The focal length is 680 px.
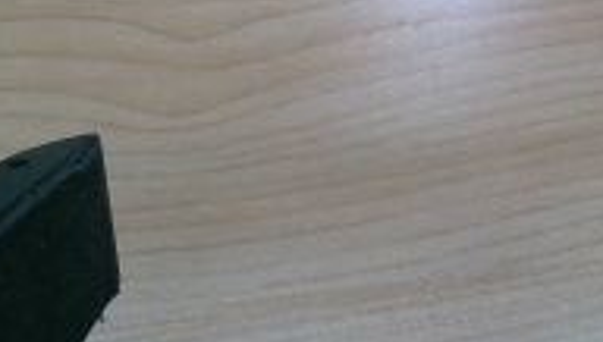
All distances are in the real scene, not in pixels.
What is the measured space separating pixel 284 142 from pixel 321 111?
12 mm

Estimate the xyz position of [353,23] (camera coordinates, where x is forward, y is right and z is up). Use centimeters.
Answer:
(17.4, 1.4, 3.8)

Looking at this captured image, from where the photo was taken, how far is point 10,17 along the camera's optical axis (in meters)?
0.178

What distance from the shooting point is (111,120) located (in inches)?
6.09

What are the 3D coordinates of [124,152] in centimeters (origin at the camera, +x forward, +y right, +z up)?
(14.9, -3.7, 0.4)

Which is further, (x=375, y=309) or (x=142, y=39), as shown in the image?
(x=142, y=39)

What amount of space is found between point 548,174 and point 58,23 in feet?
0.407

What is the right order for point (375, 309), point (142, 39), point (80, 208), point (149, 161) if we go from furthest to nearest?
point (142, 39)
point (149, 161)
point (375, 309)
point (80, 208)

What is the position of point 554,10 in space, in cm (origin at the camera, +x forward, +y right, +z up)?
(17.6, 6.8, 4.3)

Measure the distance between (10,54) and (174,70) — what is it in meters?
0.039

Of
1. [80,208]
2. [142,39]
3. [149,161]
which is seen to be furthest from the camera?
[142,39]

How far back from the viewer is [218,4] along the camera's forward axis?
179 mm

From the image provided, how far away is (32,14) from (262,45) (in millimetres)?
59

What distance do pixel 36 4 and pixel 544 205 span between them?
13.5cm

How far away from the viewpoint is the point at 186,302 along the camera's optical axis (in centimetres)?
12.7

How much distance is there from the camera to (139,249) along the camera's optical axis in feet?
0.439

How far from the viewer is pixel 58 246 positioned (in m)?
0.079

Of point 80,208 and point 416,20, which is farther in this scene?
point 416,20

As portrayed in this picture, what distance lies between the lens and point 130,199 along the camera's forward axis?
0.464 feet

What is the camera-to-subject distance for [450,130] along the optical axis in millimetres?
150

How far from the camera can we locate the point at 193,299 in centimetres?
12.7

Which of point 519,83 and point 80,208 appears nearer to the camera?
point 80,208

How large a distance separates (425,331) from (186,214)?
0.171 feet
